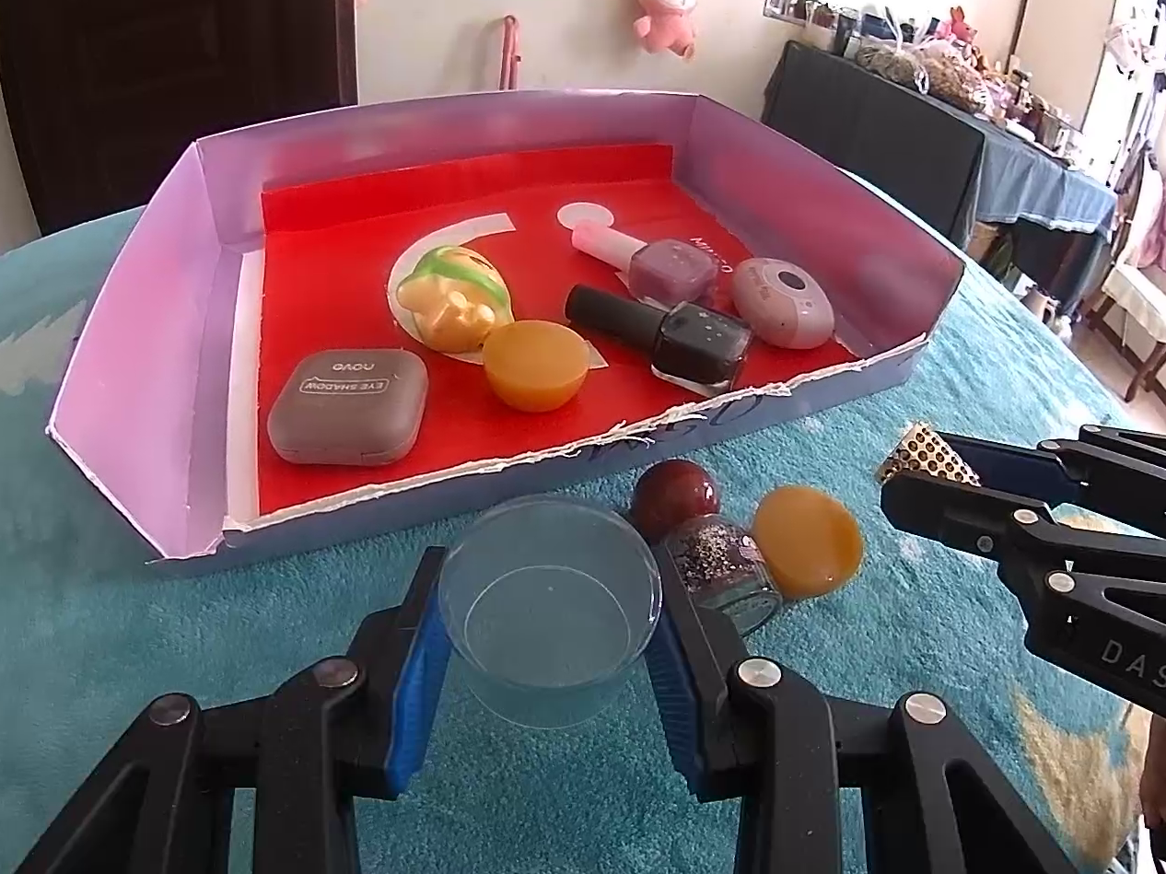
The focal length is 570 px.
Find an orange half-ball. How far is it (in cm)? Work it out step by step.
Pixel: (536, 366)
Opposite edges: (485, 341), (581, 388)
Apparent size = sqrt((581 - 485)^2 + (388 - 341)^2) = 107 px
Actual size: about 3.7 cm
Distance from the camera = focal length * actual size / apparent size = 570 * 3.7 / 107 = 19.7 cm
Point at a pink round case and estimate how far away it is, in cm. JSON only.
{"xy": [784, 303], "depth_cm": 21.9}
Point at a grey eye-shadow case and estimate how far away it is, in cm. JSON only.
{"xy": [351, 409], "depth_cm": 16.3}
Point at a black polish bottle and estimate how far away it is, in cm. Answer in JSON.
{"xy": [670, 334], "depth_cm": 20.3}
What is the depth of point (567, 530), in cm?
10.2
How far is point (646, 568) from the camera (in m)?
0.099
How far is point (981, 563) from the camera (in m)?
0.160
